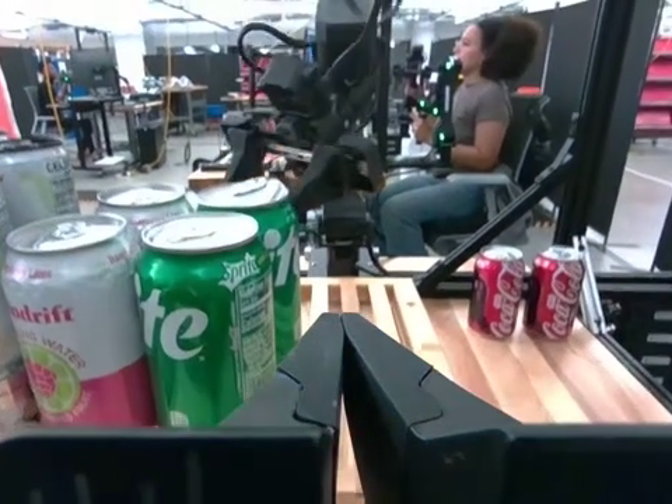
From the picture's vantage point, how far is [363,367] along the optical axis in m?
0.08

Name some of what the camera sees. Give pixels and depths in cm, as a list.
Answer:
- seated person (465, 126): 193.1 cm

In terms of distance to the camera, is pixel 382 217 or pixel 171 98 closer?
pixel 382 217

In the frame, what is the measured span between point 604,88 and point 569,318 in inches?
12.84

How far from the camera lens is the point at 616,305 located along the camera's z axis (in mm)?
791

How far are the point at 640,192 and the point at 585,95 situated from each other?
4473 mm

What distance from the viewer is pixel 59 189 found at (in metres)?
0.26

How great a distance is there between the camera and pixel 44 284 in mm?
192

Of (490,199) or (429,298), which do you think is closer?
(429,298)

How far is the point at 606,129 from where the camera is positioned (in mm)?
686

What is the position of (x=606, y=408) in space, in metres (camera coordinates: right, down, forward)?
(0.310, 0.180, 0.540)

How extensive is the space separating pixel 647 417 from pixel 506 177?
1.45 m

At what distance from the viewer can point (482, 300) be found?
665 mm

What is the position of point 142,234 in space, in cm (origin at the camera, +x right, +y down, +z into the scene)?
(-9.1, -0.8, 20.6)

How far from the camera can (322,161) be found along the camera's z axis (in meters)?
0.41

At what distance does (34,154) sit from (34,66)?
585.9 centimetres

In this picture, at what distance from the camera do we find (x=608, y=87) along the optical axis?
66.4cm

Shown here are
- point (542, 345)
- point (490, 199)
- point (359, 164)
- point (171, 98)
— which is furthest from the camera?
point (171, 98)
